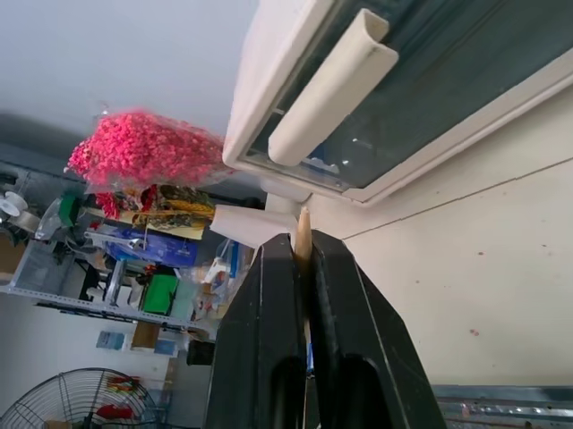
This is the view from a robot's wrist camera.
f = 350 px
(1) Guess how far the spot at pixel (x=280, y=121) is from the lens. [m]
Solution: The depth is 0.269 m.
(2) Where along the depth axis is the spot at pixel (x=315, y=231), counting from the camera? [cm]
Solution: I'd estimate 9.4 cm.
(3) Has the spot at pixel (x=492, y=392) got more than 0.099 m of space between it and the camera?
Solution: yes
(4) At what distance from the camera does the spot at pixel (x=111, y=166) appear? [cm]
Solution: Depth: 42.8 cm.
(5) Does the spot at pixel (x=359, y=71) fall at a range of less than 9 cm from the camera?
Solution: no
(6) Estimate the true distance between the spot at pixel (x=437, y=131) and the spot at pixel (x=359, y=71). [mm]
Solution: Best guess: 109 mm.
